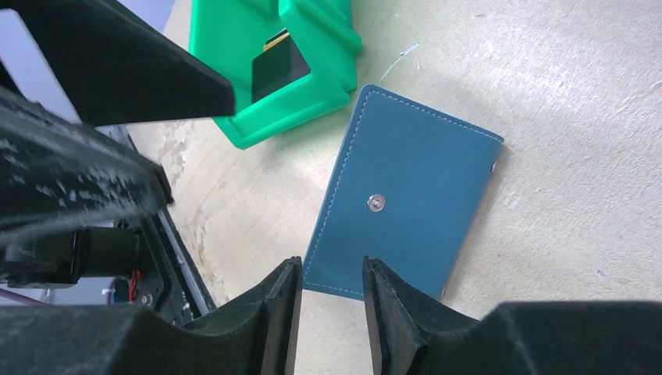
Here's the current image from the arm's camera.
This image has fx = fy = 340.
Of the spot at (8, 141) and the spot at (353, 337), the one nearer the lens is the spot at (8, 141).
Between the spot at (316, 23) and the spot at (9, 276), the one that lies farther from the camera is the spot at (9, 276).
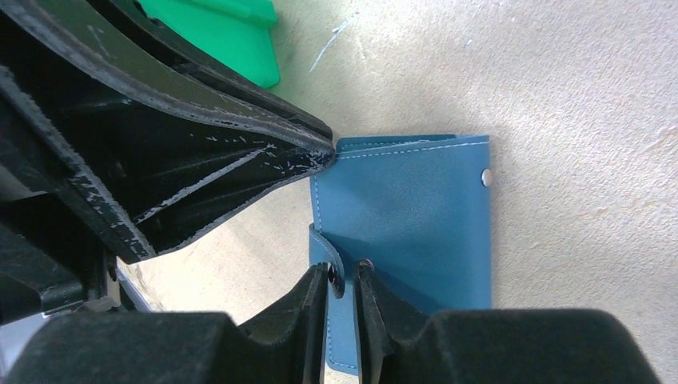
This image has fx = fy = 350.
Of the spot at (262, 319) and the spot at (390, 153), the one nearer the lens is the spot at (262, 319).
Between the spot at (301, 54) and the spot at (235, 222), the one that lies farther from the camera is the spot at (235, 222).
